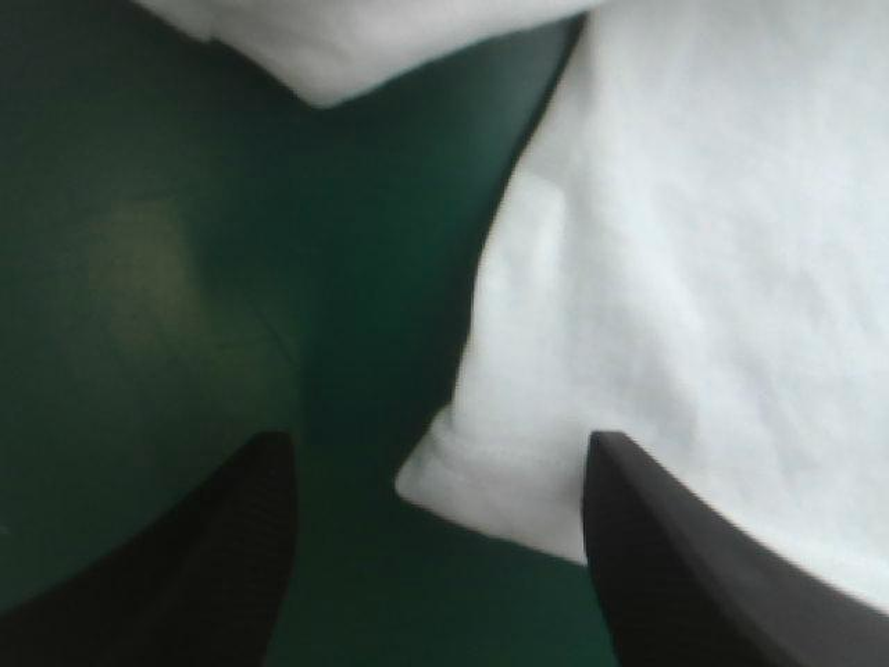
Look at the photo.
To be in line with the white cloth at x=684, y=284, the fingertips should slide 43 millimeters to the right.
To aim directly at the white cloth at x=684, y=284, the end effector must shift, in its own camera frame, up.
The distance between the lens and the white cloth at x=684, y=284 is 126 millimeters.
